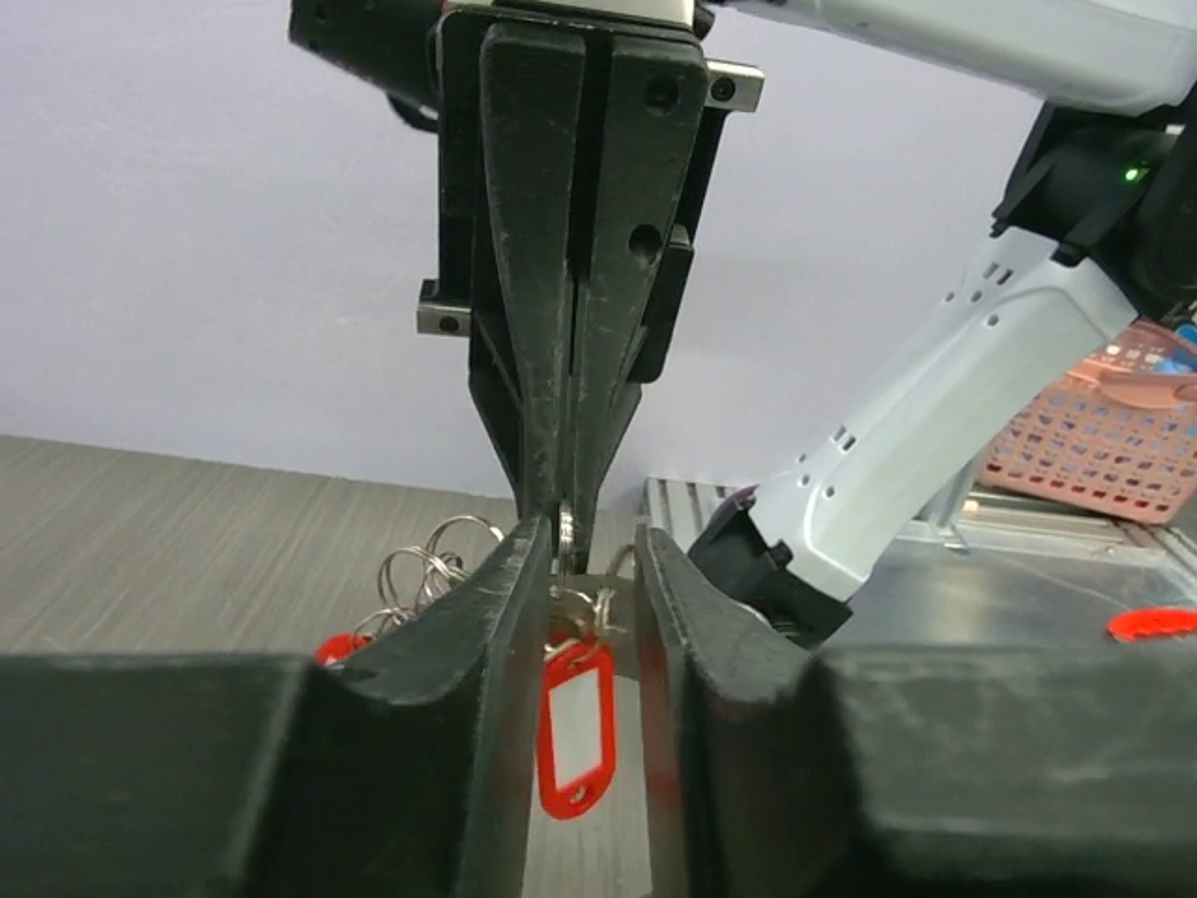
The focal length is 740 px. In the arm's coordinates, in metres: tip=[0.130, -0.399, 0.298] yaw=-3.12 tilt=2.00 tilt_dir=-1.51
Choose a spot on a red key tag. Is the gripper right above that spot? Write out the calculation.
Red key tag: pixel (575, 777)
Going straight down, the gripper lands at: (580, 607)
Gap right in the picture: about 0.001 m
Gap up in the picture: about -0.028 m
Picture right, in the arm's axes = (cos(yaw), sin(yaw)) = (cos(-3.12), sin(-3.12)) = (-1.000, -0.022)
Picture up, in the arm's axes = (-sin(yaw), cos(yaw)) = (0.022, -1.000)
Move = gap right * picture right + gap up * picture up = 0.001 * (-1.000, -0.022) + (-0.028) * (0.022, -1.000) = (-0.002, 0.028) m
Target = tip + move = (0.130, -0.399) + (-0.002, 0.028) = (0.128, -0.371) m
Distance to move = sqrt((-0.002)^2 + 0.028^2) = 0.028 m
Lined up (within 0.02 m)? 0.028 >= 0.02, so no
